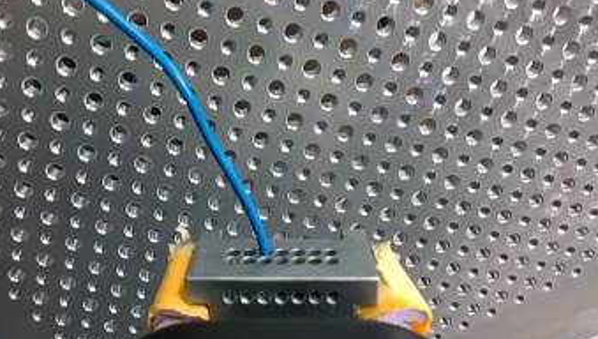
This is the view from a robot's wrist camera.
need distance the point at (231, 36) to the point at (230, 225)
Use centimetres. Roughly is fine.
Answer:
11
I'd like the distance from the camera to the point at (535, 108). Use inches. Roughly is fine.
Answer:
12
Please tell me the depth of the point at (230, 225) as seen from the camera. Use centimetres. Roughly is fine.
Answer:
30
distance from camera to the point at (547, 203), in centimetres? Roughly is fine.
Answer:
33
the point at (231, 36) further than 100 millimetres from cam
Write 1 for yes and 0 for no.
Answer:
1
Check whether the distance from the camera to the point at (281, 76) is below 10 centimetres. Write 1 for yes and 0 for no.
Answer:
0
